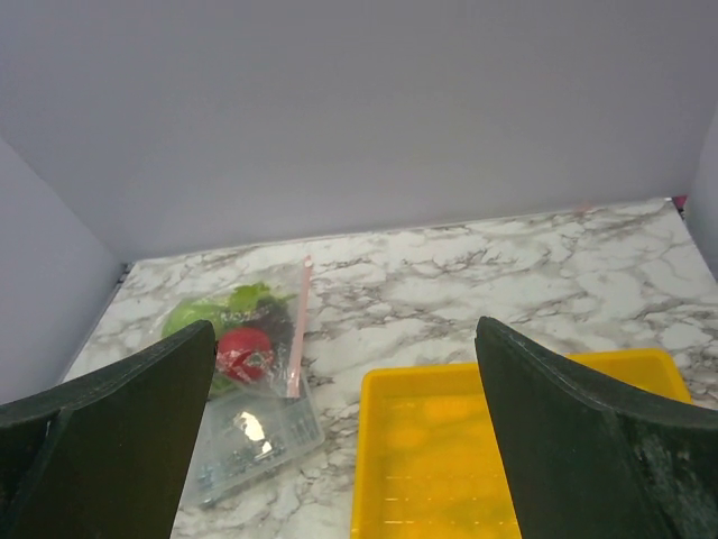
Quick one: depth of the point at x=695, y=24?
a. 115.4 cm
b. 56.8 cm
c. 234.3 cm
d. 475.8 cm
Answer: b. 56.8 cm
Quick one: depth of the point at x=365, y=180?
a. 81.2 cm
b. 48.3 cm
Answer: a. 81.2 cm
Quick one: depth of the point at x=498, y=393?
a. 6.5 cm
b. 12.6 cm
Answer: b. 12.6 cm
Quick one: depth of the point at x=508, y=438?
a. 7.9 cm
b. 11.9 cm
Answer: b. 11.9 cm
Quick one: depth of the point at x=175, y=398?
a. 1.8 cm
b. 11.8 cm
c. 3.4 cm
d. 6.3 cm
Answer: b. 11.8 cm
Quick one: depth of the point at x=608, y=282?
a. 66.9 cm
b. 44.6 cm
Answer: a. 66.9 cm
